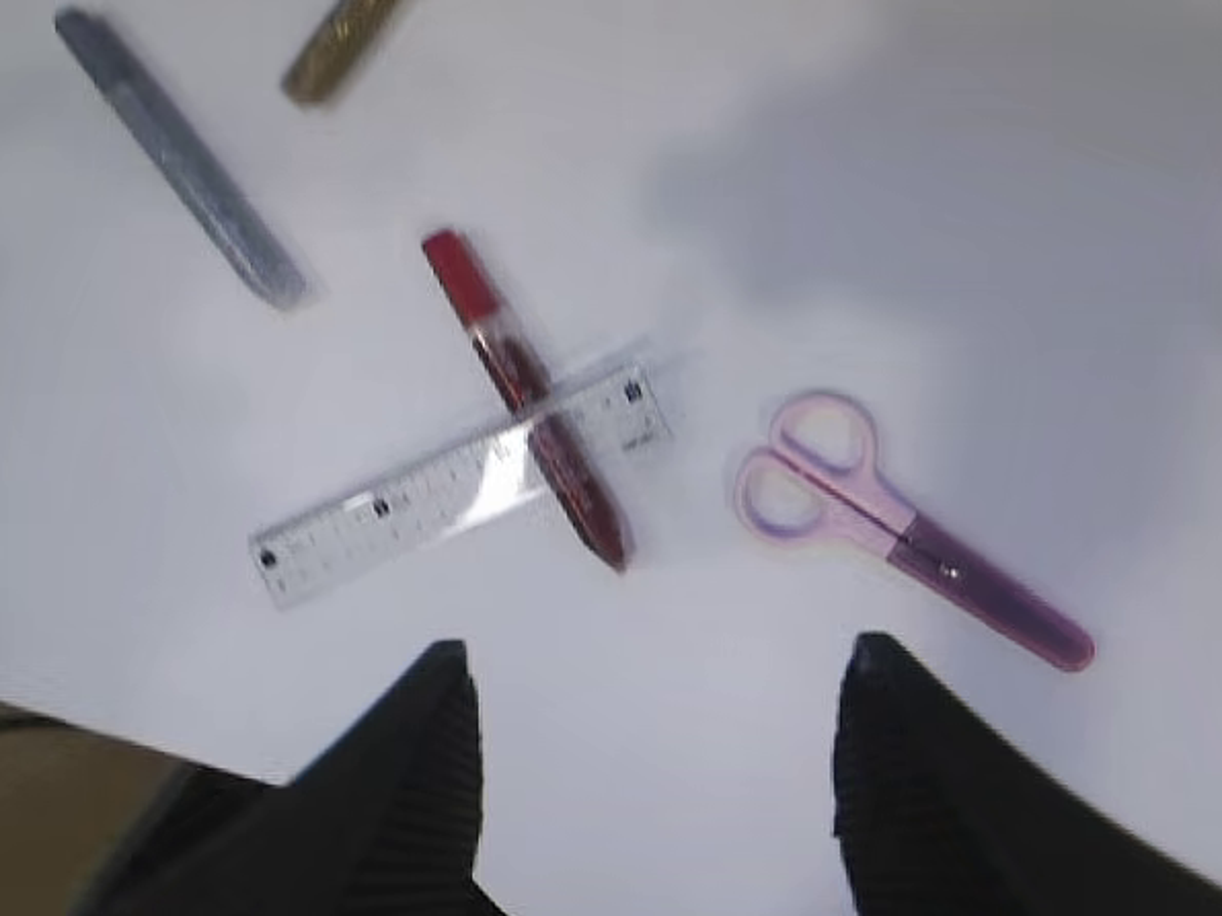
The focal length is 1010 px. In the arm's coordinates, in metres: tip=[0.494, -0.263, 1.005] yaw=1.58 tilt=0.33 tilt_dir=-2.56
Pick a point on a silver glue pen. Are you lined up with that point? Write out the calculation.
Silver glue pen: pixel (126, 83)
Going straight down, the gripper lands at: (758, 436)
Gap right in the image ≈ -0.219 m
Gap up in the image ≈ 0.118 m
Image right, in the arm's axes = (cos(yaw), sin(yaw)) = (cos(1.58), sin(1.58)) = (-0.009, 1.000)
Image up, in the arm's axes = (-sin(yaw), cos(yaw)) = (-1.000, -0.009)
Move = gap right × image right + gap up × image up = -0.219 × (-0.009, 1.000) + 0.118 × (-1.000, -0.009) = (-0.116, -0.220) m
New position = tip + move = (0.494, -0.263) + (-0.116, -0.220) = (0.378, -0.483) m
Distance to move = √((-0.116)² + (-0.220)²) = 0.249 m
Lined up (within 0.02 m)? 0.249 ≥ 0.02, so no
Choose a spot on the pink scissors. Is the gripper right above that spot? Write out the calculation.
Pink scissors: pixel (855, 508)
Going straight down, the gripper lands at: (758, 436)
Gap right in the image ≈ 0.031 m
Gap up in the image ≈ -0.022 m
Image right, in the arm's axes = (cos(yaw), sin(yaw)) = (cos(1.58), sin(1.58)) = (-0.009, 1.000)
Image up, in the arm's axes = (-sin(yaw), cos(yaw)) = (-1.000, -0.009)
Move = gap right × image right + gap up × image up = 0.031 × (-0.009, 1.000) + (-0.022) × (-1.000, -0.009) = (0.022, 0.031) m
New position = tip + move = (0.494, -0.263) + (0.022, 0.031) = (0.516, -0.232) m
Distance to move = √(0.022² + 0.031²) = 0.038 m
Lined up (within 0.02 m)? 0.038 ≥ 0.02, so no
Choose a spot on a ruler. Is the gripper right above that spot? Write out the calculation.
Ruler: pixel (467, 483)
Going straight down, the gripper lands at: (758, 436)
Gap right in the image ≈ -0.098 m
Gap up in the image ≈ -0.017 m
Image right, in the arm's axes = (cos(yaw), sin(yaw)) = (cos(1.58), sin(1.58)) = (-0.009, 1.000)
Image up, in the arm's axes = (-sin(yaw), cos(yaw)) = (-1.000, -0.009)
Move = gap right × image right + gap up × image up = -0.098 × (-0.009, 1.000) + (-0.017) × (-1.000, -0.009) = (0.018, -0.098) m
New position = tip + move = (0.494, -0.263) + (0.018, -0.098) = (0.512, -0.361) m
Distance to move = √(0.018² + (-0.098)²) = 0.100 m
Lined up (within 0.02 m)? 0.100 ≥ 0.02, so no
